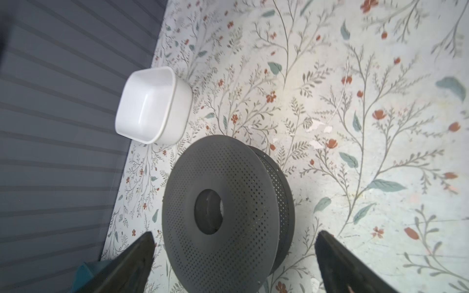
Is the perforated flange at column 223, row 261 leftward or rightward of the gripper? Left, I think.
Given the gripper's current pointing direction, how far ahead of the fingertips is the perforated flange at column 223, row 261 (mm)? About 56 mm, forward only.
